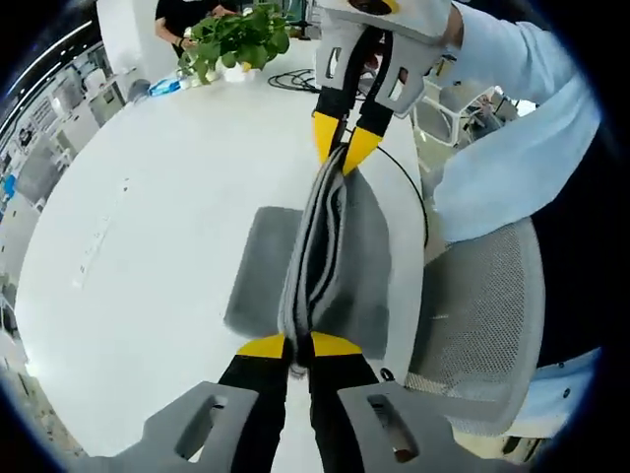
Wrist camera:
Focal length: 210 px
Along the camera's viewing axis, the spot at 445,149 is 1.608 meters out.
Straight-line distance, the spot at 380,170 to the spot at 344,348: 0.360 meters.
The vector from the spot at 175,391 to the spot at 226,83 has a length of 0.833 meters.
Along the camera's viewing axis, the spot at 380,170 is 0.370 meters out.
